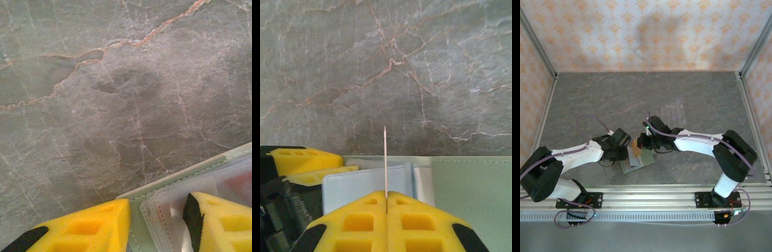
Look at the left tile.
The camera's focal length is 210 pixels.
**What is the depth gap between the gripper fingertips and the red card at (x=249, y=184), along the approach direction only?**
About 0.01 m.

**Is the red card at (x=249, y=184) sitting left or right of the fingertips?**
Right.

